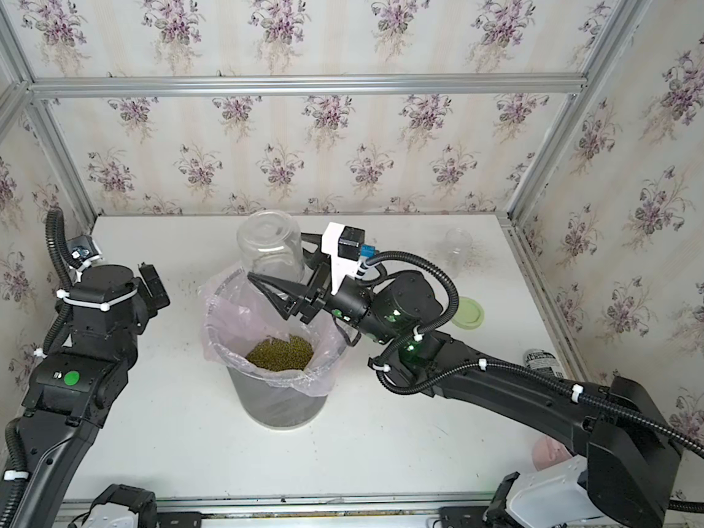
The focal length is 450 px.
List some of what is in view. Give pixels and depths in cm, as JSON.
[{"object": "green mung beans pile", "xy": [291, 352], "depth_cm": 92.5}]
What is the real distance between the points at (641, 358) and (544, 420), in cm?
56.3
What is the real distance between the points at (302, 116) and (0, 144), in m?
0.623
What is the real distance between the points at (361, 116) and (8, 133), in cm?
74.6
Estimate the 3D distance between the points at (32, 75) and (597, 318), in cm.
132.1
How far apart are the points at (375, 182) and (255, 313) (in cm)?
56.0
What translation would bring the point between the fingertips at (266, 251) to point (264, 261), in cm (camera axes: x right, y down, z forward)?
-0.4, 1.4, 4.0
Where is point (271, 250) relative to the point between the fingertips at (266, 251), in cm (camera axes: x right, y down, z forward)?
1.0, -0.1, -6.0
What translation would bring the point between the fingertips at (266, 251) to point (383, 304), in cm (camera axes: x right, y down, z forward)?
14.7, 6.6, -6.6
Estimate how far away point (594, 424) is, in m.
0.437
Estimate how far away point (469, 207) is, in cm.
128.3
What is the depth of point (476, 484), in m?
0.809
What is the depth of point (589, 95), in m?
0.978
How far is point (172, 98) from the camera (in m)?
1.023
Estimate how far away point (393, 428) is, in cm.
87.0
